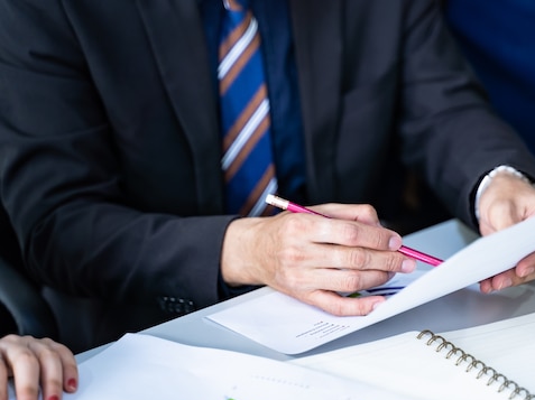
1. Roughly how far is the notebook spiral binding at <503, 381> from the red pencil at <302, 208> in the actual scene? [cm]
26.3 cm
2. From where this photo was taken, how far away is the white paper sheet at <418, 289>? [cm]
114.1 cm
